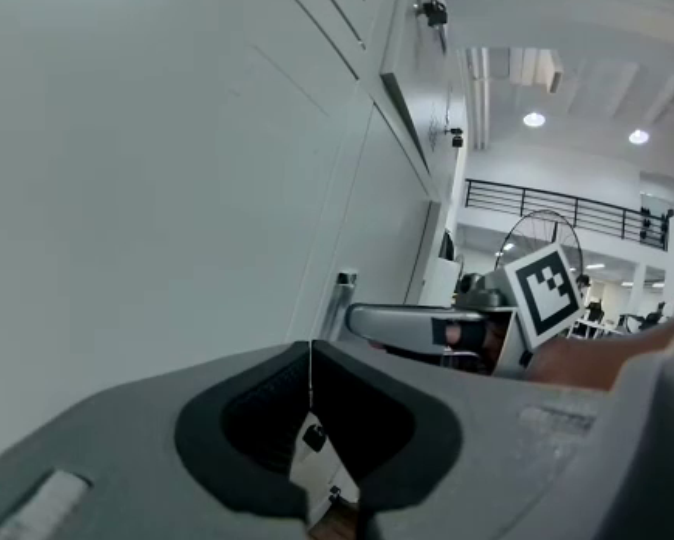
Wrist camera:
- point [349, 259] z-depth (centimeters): 20.6
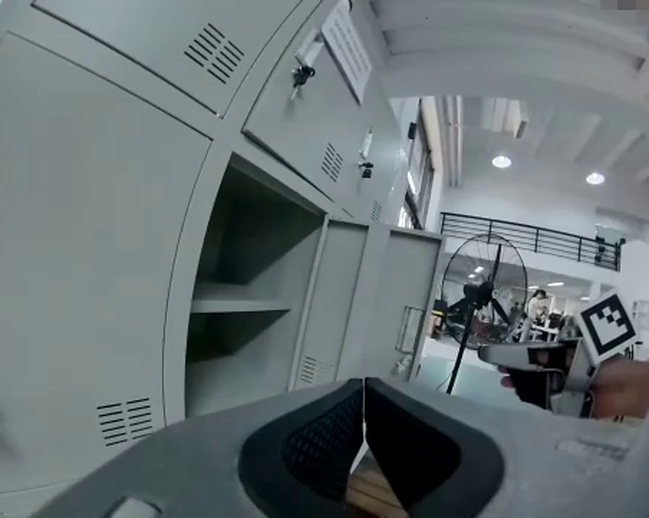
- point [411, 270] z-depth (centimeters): 40.5
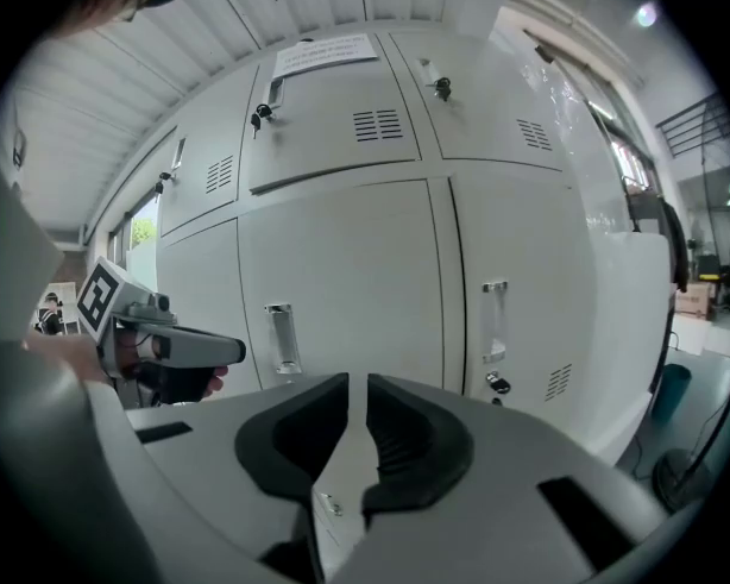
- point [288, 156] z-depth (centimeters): 22.0
